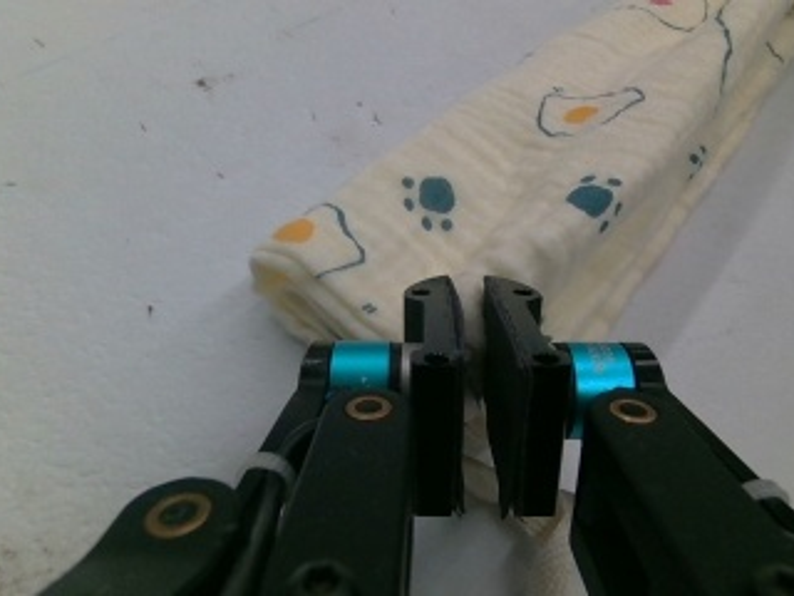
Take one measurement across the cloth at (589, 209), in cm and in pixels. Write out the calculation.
True span ≈ 7.8 cm
Endpoints: (499, 80), (640, 282)
Span in pixels = sqrt((640 - 499)^2 + (282 - 80)^2) = 246 px
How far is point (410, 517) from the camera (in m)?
0.060
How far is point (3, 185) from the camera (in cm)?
14.6
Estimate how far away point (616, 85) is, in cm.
17.2
